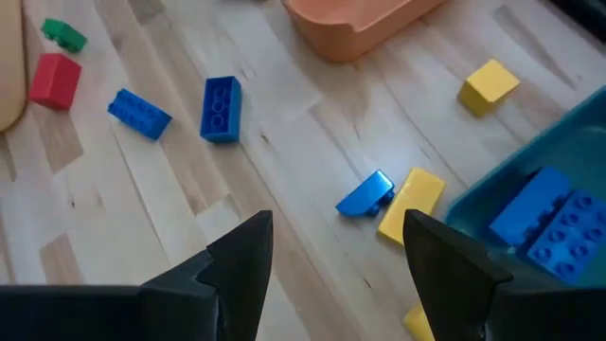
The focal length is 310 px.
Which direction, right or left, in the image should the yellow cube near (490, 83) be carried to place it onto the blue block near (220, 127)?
left

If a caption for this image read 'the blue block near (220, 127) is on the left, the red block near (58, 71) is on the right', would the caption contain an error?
yes

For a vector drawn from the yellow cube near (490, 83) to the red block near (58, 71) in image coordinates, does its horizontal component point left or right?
left

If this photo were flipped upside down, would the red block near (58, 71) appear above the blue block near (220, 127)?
no

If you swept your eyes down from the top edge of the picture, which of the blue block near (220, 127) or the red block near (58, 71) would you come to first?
the red block

